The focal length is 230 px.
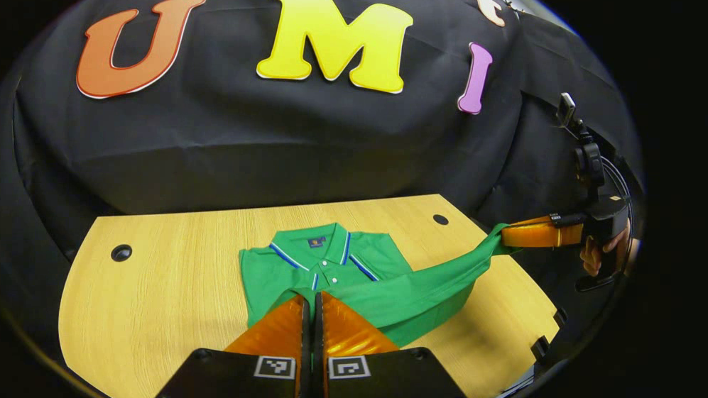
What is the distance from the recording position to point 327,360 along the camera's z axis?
0.063 m

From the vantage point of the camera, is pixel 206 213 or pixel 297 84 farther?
pixel 206 213

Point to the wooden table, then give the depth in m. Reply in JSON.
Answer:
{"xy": [170, 285], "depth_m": 0.262}

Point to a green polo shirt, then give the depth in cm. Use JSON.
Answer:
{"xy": [319, 267], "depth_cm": 40.3}

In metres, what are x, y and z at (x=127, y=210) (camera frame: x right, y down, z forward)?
(-0.535, 0.027, 0.339)

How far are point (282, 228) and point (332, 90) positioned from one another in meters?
0.363

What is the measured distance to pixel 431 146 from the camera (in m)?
0.639

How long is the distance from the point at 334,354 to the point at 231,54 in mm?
503

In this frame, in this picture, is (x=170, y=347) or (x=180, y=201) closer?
(x=170, y=347)

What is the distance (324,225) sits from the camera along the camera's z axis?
1.662 feet

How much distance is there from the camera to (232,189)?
465 mm

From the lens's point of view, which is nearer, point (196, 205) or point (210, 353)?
point (210, 353)

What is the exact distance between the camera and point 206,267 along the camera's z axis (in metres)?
0.324

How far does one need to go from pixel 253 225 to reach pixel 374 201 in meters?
0.349

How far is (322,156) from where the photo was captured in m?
0.522

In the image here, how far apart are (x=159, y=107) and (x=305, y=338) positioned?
490 millimetres

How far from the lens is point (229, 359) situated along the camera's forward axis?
5.3 cm

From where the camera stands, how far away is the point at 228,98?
1.155 ft

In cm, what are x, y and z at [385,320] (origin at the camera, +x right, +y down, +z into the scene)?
(2.9, 11.0, 15.9)
